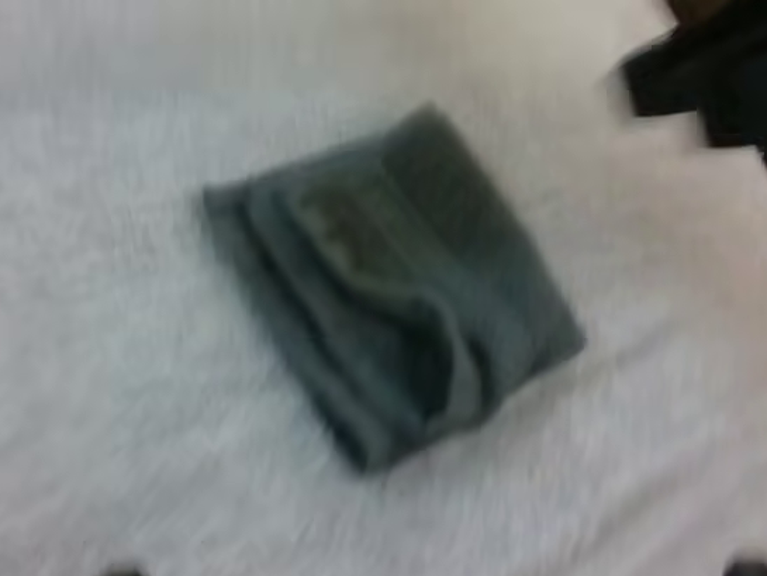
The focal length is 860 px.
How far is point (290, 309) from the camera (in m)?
0.37
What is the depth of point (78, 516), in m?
0.30
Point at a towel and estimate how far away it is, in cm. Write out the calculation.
Location: (390, 317)
Endpoints: (318, 155), (482, 421)
Span in pixels = sqrt((482 - 318)**2 + (421 - 155)**2) = 312 px
Real span ~ 14.7 cm
Distance from the camera = focal length * real span / span in pixels = 860 * 14.7 / 312 = 40.5 cm
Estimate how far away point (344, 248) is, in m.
0.39
